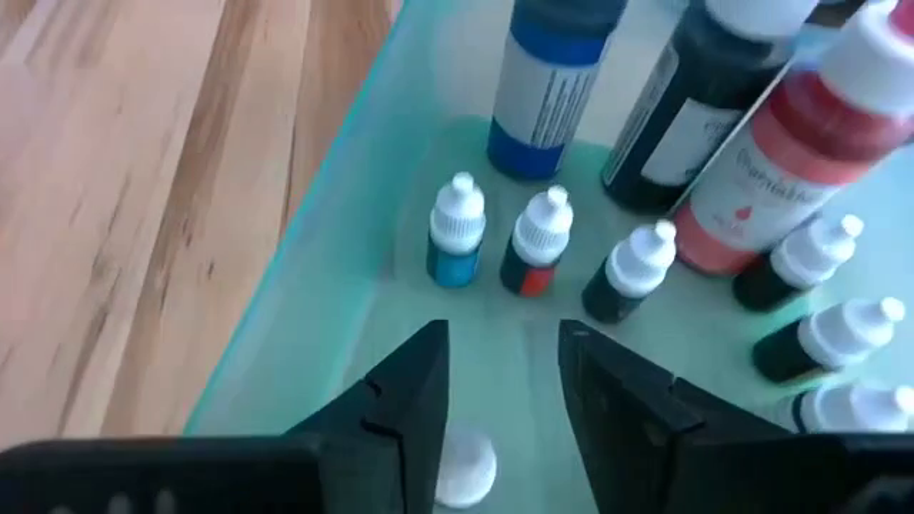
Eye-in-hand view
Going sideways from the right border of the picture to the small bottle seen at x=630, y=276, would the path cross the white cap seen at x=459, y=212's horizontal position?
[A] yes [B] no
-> B
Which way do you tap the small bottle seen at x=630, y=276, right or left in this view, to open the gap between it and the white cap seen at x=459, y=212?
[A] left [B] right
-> B
